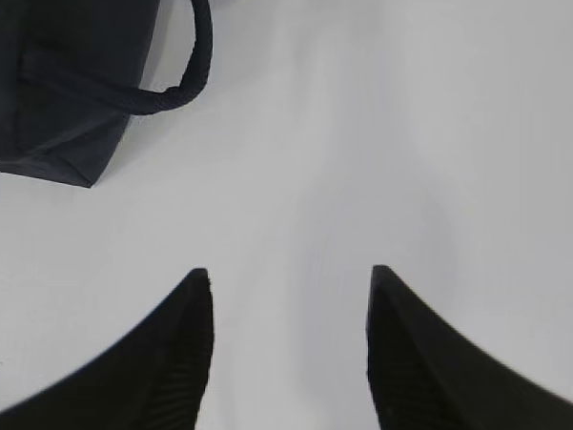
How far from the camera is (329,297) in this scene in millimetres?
402

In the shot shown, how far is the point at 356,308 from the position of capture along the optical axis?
0.405 metres

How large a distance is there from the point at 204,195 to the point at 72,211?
104mm

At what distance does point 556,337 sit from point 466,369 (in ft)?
1.365

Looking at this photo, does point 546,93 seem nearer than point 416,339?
No

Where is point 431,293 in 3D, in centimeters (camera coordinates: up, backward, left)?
(-6.8, -41.1, -12.7)

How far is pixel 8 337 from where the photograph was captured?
37.8 cm

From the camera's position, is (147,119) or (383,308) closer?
(383,308)

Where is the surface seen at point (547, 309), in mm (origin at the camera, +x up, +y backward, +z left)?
(-84, -421, -233)

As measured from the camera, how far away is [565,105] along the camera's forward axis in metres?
0.420

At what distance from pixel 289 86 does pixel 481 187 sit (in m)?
0.192

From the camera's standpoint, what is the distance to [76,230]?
0.382 meters

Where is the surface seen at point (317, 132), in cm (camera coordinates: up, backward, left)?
(7.1, -39.9, -2.7)

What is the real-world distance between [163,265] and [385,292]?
313 mm

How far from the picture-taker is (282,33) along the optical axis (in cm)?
39.5

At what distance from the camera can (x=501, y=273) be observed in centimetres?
41.6

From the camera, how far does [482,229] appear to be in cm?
41.4

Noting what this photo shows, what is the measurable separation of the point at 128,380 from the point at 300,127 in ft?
1.123

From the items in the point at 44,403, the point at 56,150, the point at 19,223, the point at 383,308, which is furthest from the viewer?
the point at 19,223

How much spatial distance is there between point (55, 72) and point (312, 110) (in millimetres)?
219

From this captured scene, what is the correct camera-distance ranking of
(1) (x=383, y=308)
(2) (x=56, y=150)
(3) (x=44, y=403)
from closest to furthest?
(3) (x=44, y=403) < (1) (x=383, y=308) < (2) (x=56, y=150)

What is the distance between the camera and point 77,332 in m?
0.383

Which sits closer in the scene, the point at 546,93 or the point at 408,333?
the point at 408,333
